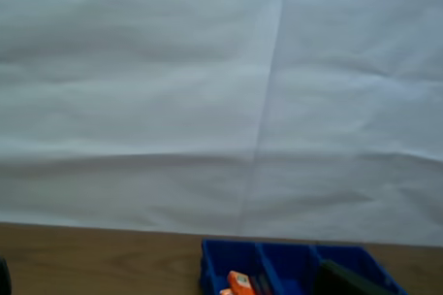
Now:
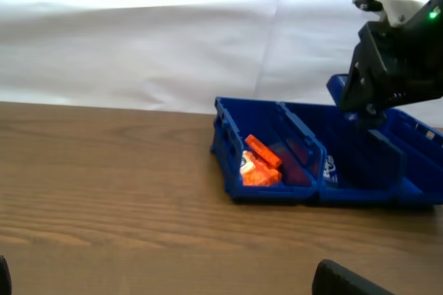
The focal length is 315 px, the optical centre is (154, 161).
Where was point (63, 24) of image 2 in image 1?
[73, 165]
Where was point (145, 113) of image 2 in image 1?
[143, 233]
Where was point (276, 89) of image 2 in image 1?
[260, 215]
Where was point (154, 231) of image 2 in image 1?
out of view
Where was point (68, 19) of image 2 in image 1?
[77, 162]
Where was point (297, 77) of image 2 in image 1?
[277, 205]
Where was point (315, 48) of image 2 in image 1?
[291, 183]
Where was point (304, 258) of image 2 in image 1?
out of view
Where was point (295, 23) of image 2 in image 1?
[271, 165]
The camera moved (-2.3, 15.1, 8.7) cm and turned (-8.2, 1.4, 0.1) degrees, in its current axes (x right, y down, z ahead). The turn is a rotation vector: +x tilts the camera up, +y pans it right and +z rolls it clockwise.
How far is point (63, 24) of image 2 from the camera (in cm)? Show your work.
Match in image 1: (73, 165)
Lens distortion: small
Corrected for the turn = (73, 165) rotated by (8.2, -1.4, -0.1) degrees = (64, 120)
Shift in y = 120 - 24 = 96 px
Pixels from centre = 120 - 161 = -41 px
Depth = (focal length * move down - pixels from centre * move ahead) / shift = (315 * 15.1 - (-41) * 8.7) / 96 = (4756.5 - (-356.7)) / 96 = 5113.2 / 96 = 53.3 cm
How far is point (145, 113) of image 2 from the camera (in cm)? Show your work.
Match in image 1: (143, 233)
Lens distortion: small
Corrected for the turn = (143, 233) rotated by (8.2, -1.4, -0.1) degrees = (136, 187)
Shift in y = 187 - 113 = 74 px
Pixels from centre = 187 - 161 = 26 px
Depth = (focal length * move down - pixels from centre * move ahead) / shift = (315 * 15.1 - 26 * 8.7) / 74 = (4756.5 - 226.2) / 74 = 4530.3 / 74 = 61.2 cm
